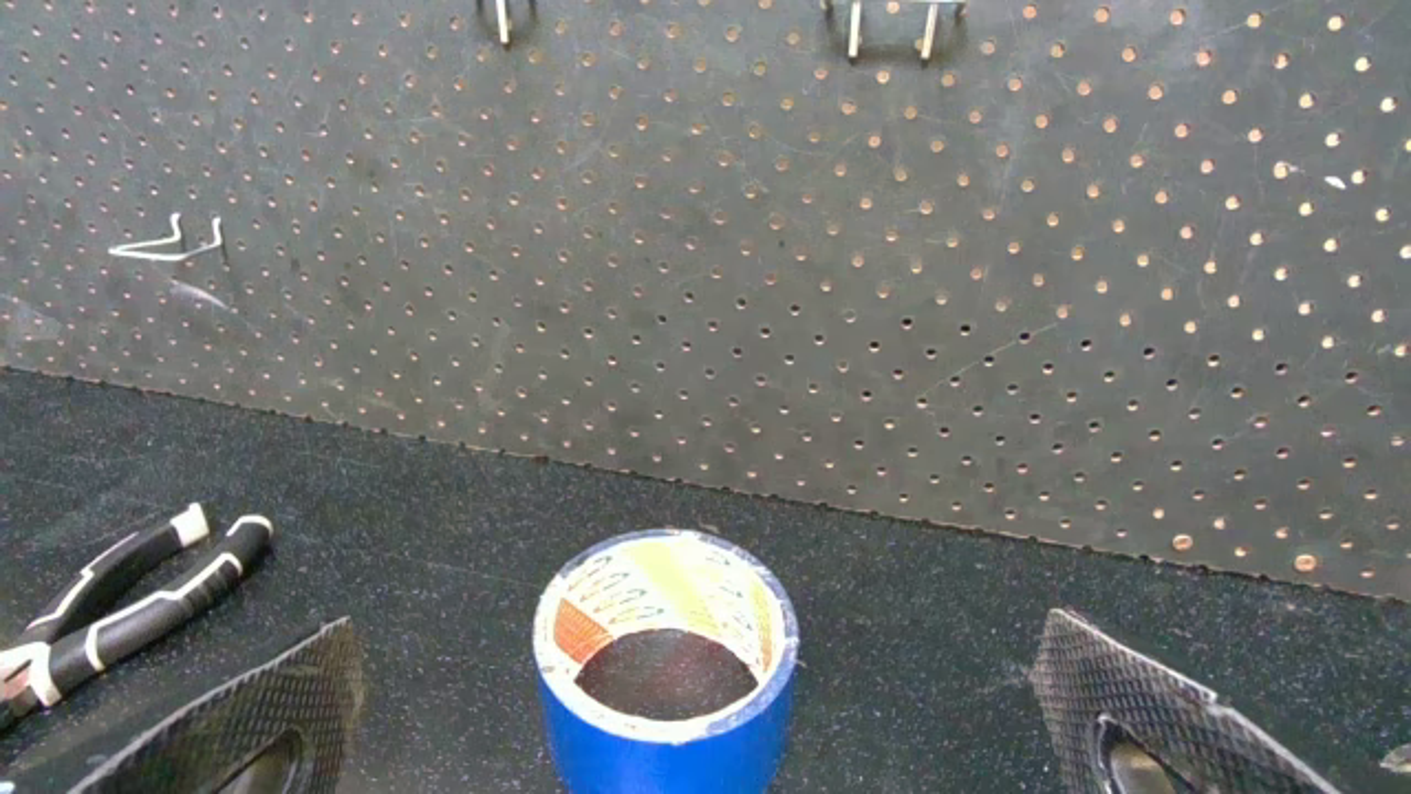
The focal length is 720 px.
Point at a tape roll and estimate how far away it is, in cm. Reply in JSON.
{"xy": [664, 583], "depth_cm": 29.1}
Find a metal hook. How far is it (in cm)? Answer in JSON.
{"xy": [135, 250], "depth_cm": 41.9}
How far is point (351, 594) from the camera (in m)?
0.316
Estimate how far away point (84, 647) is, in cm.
27.4
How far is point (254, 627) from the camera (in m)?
0.299
